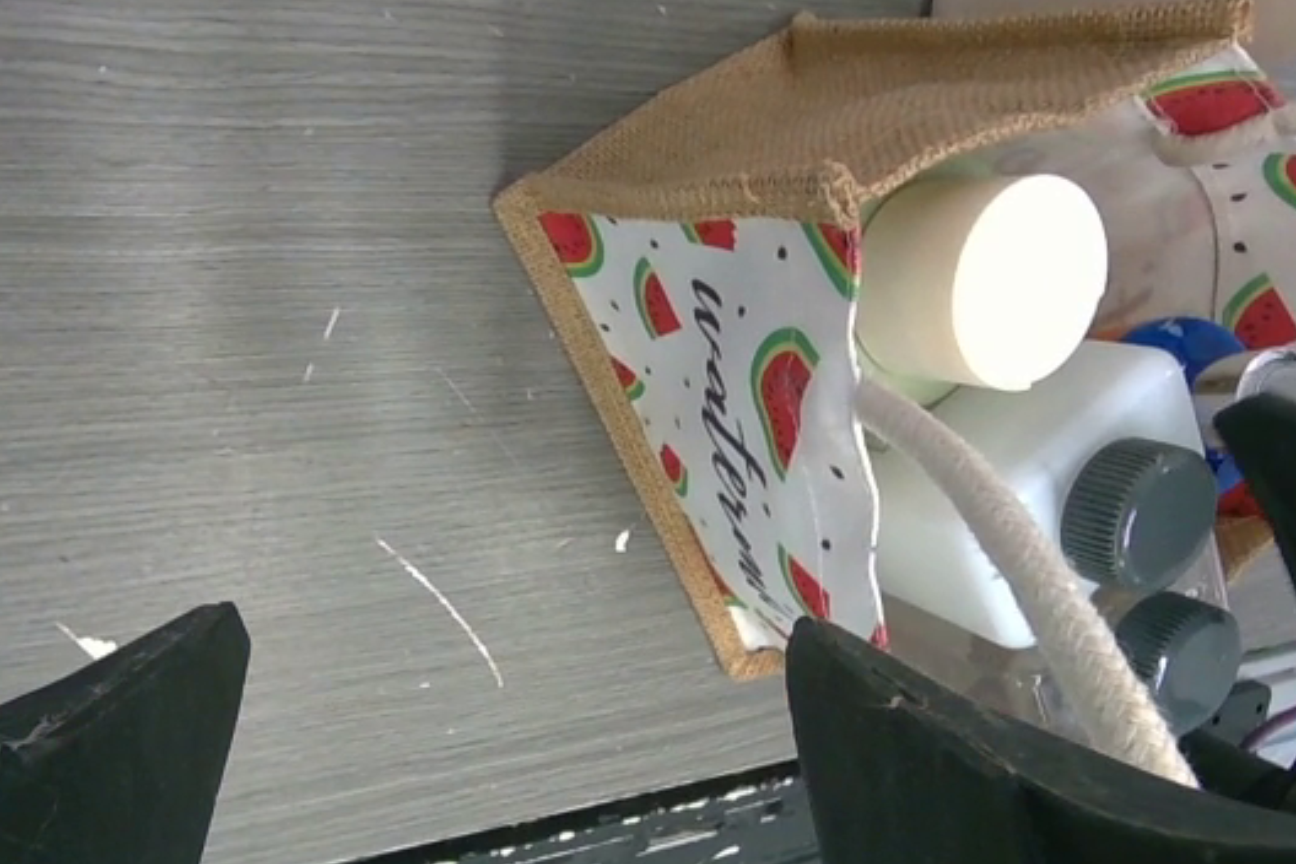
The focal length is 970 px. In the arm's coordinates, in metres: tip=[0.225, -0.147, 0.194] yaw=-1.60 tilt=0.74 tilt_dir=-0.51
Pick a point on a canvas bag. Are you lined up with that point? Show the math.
Canvas bag: pixel (688, 246)
Spot straight below the gripper: (298, 443)
Offset right in the picture ≈ 0.090 m
Offset up in the picture ≈ 0.062 m
Picture right, in the arm's axes = (cos(yaw), sin(yaw)) = (cos(-1.60), sin(-1.60)) = (-0.029, -1.000)
Picture up, in the arm's axes = (-sin(yaw), cos(yaw)) = (1.000, -0.029)
Move = offset right × picture right + offset up × picture up = 0.090 × (-0.029, -1.000) + 0.062 × (1.000, -0.029) = (0.059, -0.092) m
Target = tip + move = (0.225, -0.147) + (0.059, -0.092) = (0.284, -0.239) m
Distance to move = √(0.059² + (-0.092)²) = 0.109 m
Lined up (within 0.02 m)? 0.109 ≥ 0.02, so no
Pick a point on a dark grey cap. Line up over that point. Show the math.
Dark grey cap: pixel (1142, 504)
Spot straight below the gripper: (298, 443)
Offset right in the picture ≈ 0.152 m
Offset up in the picture ≈ 0.006 m, after correcting for the viewing angle (in raw pixels, the point is below the landing spot)
Picture right, in the arm's axes = (cos(yaw), sin(yaw)) = (cos(-1.60), sin(-1.60)) = (-0.029, -1.000)
Picture up, in the arm's axes = (-sin(yaw), cos(yaw)) = (1.000, -0.029)
Move = offset right × picture right + offset up × picture up = 0.152 × (-0.029, -1.000) + 0.006 × (1.000, -0.029) = (0.002, -0.152) m
Target = tip + move = (0.225, -0.147) + (0.002, -0.152) = (0.227, -0.299) m
Distance to move = √(0.002² + (-0.152)²) = 0.152 m
Lined up before moving (within 0.02 m)? 0.152 ≥ 0.02, so no
